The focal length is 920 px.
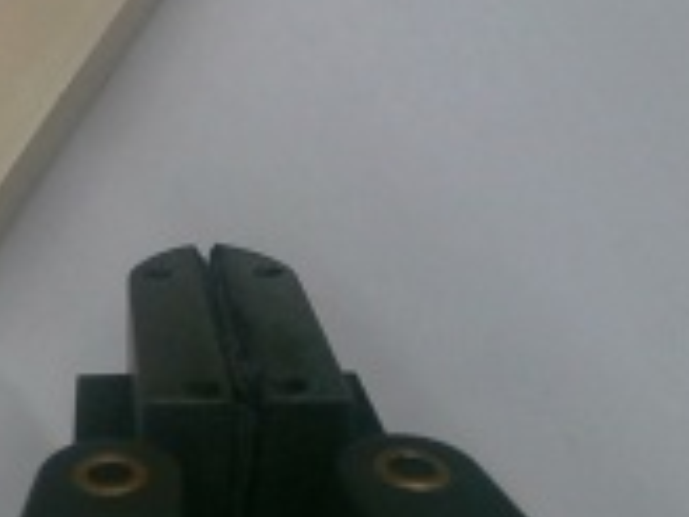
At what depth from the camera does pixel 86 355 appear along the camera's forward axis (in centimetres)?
14.3

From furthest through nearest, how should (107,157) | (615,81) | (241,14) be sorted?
(615,81) > (241,14) > (107,157)

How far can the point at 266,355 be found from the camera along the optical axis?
84mm

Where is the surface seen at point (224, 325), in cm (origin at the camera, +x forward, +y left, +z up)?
(9.1, 1.2, -0.7)

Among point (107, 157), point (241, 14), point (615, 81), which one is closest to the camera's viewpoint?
point (107, 157)

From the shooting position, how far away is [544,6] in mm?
204

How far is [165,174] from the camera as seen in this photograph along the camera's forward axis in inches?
6.34

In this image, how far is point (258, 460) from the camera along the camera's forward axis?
0.257 feet

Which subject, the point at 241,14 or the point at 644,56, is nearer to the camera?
the point at 241,14

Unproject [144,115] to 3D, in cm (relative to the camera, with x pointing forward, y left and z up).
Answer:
(16.4, 3.6, 2.6)

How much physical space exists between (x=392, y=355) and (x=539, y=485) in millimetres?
31

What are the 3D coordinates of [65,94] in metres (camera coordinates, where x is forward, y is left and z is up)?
(0.153, 0.048, 0.029)

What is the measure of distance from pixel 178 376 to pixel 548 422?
0.325ft

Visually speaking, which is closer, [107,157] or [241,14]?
[107,157]

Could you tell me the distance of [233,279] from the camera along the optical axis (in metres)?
0.099

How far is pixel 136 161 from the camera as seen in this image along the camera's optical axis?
0.525 ft

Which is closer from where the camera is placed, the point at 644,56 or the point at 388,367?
the point at 388,367

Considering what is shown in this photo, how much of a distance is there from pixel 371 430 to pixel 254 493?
1.3cm

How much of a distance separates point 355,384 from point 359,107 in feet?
0.324

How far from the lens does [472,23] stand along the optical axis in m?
0.196

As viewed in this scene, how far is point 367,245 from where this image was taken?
6.61 inches

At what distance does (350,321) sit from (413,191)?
0.030 meters

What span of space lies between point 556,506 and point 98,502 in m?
0.109
